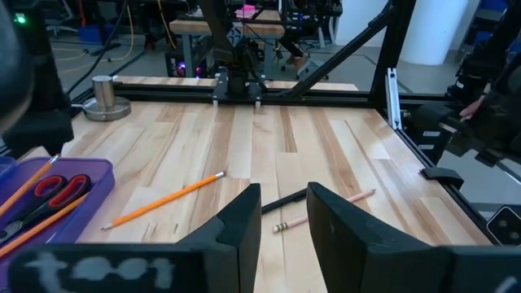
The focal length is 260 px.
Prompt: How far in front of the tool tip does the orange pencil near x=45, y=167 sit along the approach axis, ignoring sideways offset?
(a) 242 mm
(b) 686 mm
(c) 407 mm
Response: a

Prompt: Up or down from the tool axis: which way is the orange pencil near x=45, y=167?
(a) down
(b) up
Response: a

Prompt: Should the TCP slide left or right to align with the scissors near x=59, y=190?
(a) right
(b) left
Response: b

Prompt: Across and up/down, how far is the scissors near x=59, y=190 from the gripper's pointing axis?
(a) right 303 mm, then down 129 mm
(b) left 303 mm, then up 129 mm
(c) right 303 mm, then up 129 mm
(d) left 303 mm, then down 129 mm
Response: d

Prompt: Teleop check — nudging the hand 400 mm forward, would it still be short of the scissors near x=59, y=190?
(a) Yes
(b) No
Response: b

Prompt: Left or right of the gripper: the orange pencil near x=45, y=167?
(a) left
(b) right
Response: a

